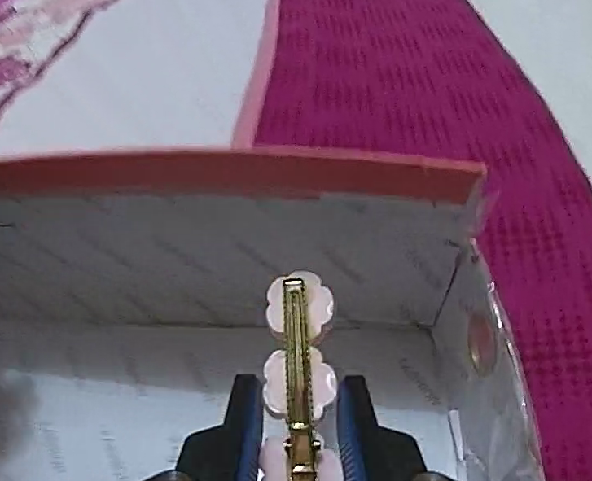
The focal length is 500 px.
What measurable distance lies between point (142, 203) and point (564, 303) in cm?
15.9

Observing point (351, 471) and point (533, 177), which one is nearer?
point (351, 471)

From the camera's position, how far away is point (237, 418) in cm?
9.8

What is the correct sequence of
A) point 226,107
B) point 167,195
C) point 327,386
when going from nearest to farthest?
point 327,386, point 167,195, point 226,107

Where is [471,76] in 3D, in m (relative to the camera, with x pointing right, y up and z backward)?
(0.116, 0.110, -0.305)

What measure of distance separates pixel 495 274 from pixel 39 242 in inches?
6.87

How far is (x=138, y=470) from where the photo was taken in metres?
0.15

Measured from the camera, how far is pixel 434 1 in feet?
1.35

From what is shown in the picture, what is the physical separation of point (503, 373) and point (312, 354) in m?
0.05

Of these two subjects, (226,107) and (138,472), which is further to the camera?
(226,107)

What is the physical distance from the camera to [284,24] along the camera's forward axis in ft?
1.25

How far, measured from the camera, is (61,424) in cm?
16.1

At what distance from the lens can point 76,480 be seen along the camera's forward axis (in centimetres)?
14.6

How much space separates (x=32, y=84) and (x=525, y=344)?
39.8 centimetres

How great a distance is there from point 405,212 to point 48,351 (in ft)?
0.50

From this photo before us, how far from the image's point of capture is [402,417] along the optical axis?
0.515 feet

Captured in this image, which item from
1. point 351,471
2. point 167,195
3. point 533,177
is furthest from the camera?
point 533,177

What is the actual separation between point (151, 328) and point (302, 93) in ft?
0.58

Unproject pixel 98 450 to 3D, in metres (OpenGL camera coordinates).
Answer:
(-0.069, -0.073, -0.154)

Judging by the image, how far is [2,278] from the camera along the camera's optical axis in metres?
0.18

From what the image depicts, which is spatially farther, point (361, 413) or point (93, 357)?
point (93, 357)

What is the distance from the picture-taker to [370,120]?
10.67 inches

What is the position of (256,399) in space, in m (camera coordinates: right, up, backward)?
(-0.009, -0.035, -0.107)
